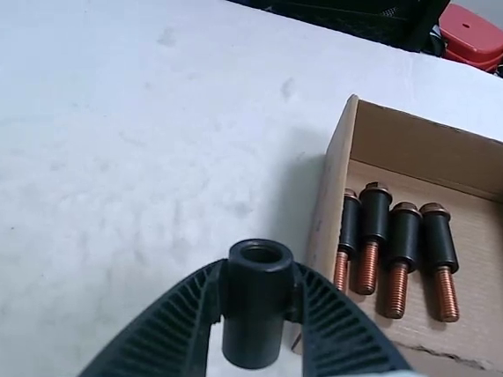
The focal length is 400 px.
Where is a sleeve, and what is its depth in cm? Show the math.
Location: (259, 304)
Endpoints: (258, 239), (258, 368)
Apparent span = 368 − 239 = 129 px
Physical span ≈ 4.4 cm
Distance = focal length × physical span ÷ apparent span = 400 × 4.4 ÷ 129 = 13.6 cm
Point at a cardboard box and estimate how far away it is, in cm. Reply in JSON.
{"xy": [441, 154], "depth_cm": 26.9}
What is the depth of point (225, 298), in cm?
12.9
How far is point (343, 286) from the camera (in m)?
0.213
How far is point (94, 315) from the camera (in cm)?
18.5
